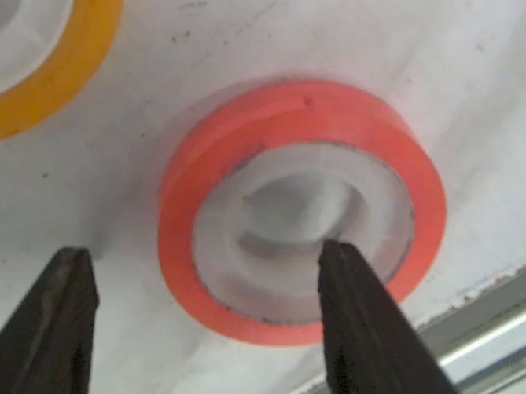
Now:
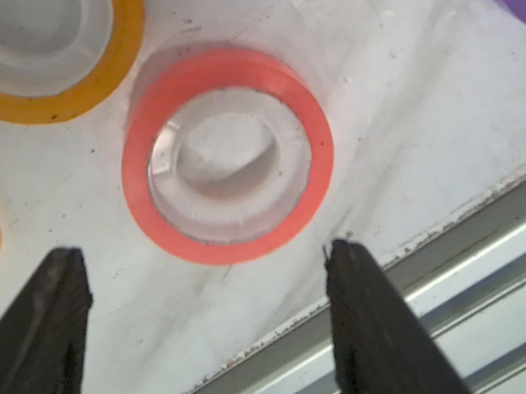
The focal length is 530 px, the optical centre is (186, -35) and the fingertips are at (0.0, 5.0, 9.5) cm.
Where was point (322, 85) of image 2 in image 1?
[377, 86]
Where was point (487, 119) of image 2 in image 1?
out of view
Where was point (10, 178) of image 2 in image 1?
out of view
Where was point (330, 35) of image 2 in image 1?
[394, 17]
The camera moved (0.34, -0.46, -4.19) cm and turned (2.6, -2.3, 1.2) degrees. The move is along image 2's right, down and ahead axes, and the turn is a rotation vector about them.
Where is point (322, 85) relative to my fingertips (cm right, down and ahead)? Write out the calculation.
In image 1: (377, 86)
Lens distortion: small
With the camera's turn undone = (377, 86) rotated by (-2.6, 2.3, -1.2) degrees = (407, 109)
Shift in x = 407 − 322 = 85 px
Pixels from centre = 407 − 186 = 221 px
Depth = (focal length × move right − pixels from centre × move ahead) ÷ shift = (530 × 0.34 − 221 × (-4.19)) ÷ 85 = (180.2 − (-925.99)) ÷ 85 = 1106.19 ÷ 85 = 13.0 cm
Right of the camera ≈ 3.4 cm
Down from the camera ≈ 2.8 cm
From the fingertips = (right, down, depth) − fingertips = (3.4, 2.8, 13.0) − (0.0, 5.0, 9.5) = (3.4, -2.2, 3.5) cm
Between the fingers? no
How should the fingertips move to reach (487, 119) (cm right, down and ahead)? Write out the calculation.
In image 1: out of view, so can't triangulate
Estimated depth ≈ 13.6 cm
Right of the camera ≈ 7.7 cm
Down from the camera ≈ 3.7 cm
From the fingertips = (right, down, depth) − fingertips = (7.7, 3.7, 13.6) − (0.0, 5.0, 9.5) = (7.7, -1.3, 4.1) cm
Between the fingers? no
